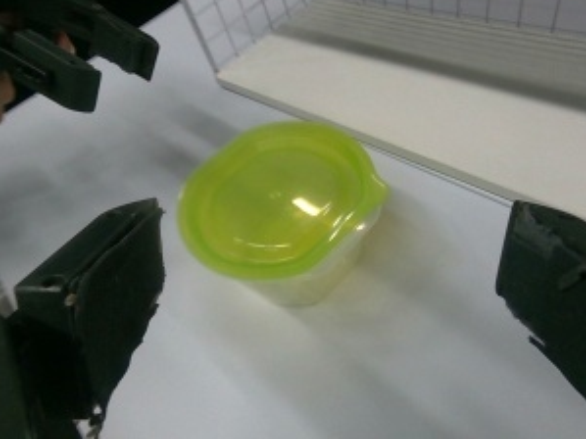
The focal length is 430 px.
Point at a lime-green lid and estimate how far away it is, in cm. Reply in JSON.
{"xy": [289, 189], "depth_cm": 22.4}
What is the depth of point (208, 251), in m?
0.21
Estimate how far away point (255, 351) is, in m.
0.23
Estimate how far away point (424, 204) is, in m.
0.27
